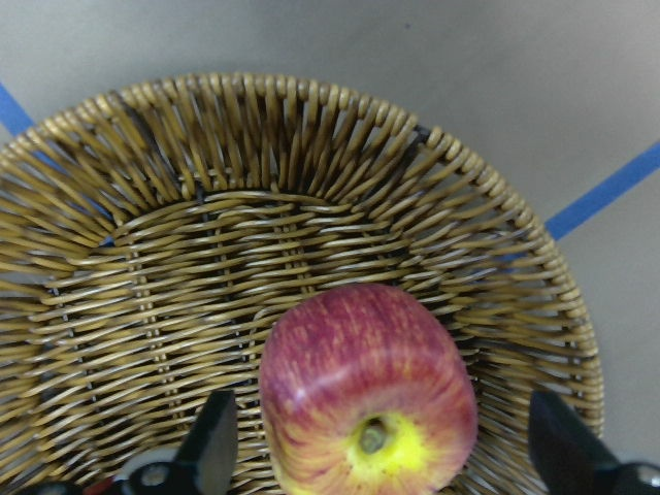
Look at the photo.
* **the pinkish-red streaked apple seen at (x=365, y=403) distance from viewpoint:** 131 mm
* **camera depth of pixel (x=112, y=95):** 138 mm
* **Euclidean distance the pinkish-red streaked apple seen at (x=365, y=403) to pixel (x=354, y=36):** 131 mm
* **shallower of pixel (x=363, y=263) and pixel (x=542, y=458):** pixel (x=542, y=458)
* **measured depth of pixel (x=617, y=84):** 189 mm
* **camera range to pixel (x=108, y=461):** 203 mm
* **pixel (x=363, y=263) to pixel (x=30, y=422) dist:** 148 mm
